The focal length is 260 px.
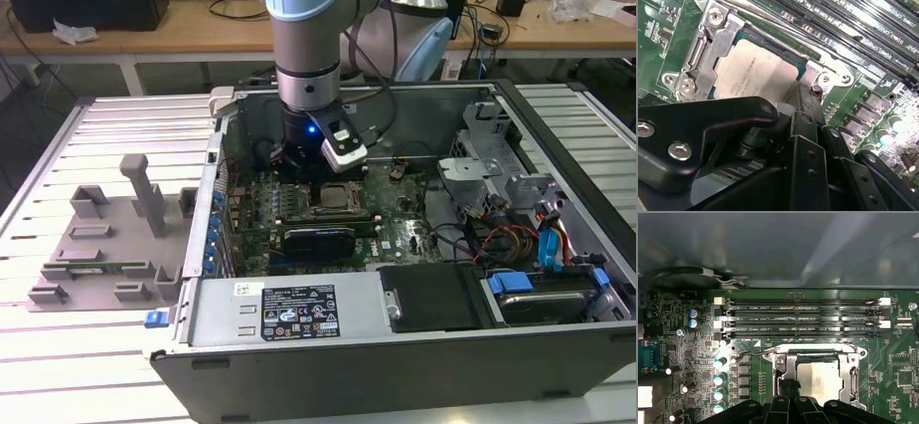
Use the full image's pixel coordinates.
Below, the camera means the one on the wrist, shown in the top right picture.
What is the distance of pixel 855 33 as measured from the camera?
0.145 m

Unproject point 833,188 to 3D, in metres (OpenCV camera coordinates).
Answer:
(0.020, 0.031, 0.095)

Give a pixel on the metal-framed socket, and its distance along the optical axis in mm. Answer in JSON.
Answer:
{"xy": [718, 24], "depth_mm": 143}

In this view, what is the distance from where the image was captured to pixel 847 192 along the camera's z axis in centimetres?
9.0

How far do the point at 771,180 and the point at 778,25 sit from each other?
0.092m

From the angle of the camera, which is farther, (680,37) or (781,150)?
(680,37)

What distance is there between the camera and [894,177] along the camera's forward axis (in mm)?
113

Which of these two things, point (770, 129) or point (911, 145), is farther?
point (911, 145)

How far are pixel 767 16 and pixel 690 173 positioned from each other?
10.1 cm

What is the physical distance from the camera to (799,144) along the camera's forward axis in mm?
97

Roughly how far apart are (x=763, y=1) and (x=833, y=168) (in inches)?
3.67

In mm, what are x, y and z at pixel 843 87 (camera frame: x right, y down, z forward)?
(41, -11, 162)

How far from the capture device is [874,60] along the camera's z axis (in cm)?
15.1

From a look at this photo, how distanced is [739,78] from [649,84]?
61 mm

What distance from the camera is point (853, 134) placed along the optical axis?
17.2 centimetres

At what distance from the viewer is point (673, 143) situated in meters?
0.074

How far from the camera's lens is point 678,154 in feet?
0.236

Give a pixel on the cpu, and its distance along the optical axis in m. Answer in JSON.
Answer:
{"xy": [754, 74], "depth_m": 0.153}
